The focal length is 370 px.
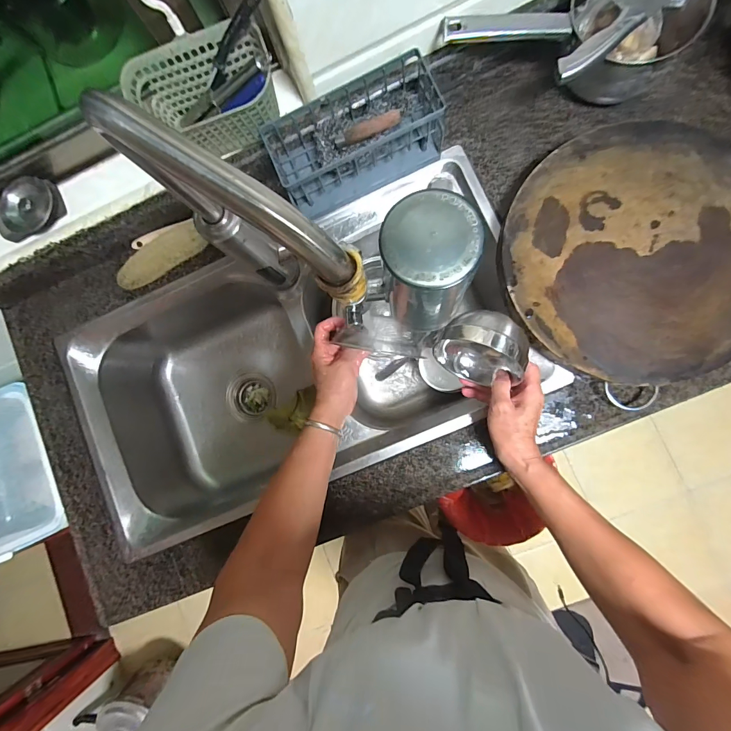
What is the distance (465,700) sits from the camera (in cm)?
23.1

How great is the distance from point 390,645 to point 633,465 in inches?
50.76

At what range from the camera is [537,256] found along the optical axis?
49.8cm

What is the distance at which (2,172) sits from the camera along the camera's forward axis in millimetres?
537

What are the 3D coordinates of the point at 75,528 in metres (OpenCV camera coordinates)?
(-0.469, 0.262, 0.592)

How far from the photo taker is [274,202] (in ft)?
0.638

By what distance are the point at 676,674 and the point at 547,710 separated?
15.1 centimetres

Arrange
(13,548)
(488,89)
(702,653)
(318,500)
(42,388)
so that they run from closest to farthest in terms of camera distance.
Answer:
(702,653) < (318,500) < (488,89) < (42,388) < (13,548)

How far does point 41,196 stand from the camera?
1.749ft

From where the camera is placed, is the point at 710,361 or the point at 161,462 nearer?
the point at 710,361

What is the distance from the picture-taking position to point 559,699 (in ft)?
0.772

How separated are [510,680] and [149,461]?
63.3 cm

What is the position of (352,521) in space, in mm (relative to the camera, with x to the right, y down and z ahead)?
(-20, 232, 545)

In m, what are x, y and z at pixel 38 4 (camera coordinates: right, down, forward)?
(-0.451, -0.498, 0.512)

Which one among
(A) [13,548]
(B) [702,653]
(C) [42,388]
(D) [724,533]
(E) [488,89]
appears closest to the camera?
(B) [702,653]

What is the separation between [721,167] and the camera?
48.0 centimetres

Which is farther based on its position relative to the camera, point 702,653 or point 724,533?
point 724,533

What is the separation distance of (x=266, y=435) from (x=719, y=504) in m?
1.346

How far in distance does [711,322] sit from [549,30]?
1.392ft

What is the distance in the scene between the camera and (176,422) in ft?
2.464

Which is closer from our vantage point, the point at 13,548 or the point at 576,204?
the point at 576,204

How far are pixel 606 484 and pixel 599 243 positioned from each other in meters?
1.053

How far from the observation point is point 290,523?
42.1 centimetres
